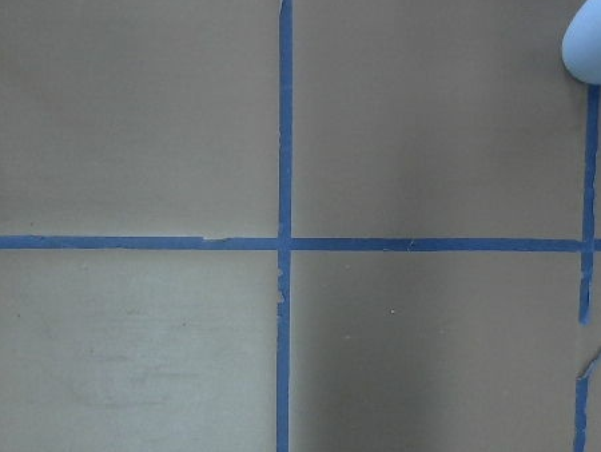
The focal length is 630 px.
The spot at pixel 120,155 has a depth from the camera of 48.7 cm.
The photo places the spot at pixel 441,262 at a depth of 49.1 cm.
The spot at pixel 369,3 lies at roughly 48.2 cm from the camera.
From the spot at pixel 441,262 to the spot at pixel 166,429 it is 25.8 cm.
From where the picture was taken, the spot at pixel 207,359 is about 49.4 cm away.
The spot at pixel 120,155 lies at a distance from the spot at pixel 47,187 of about 6.2 cm.
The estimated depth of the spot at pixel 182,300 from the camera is 49.2 cm.
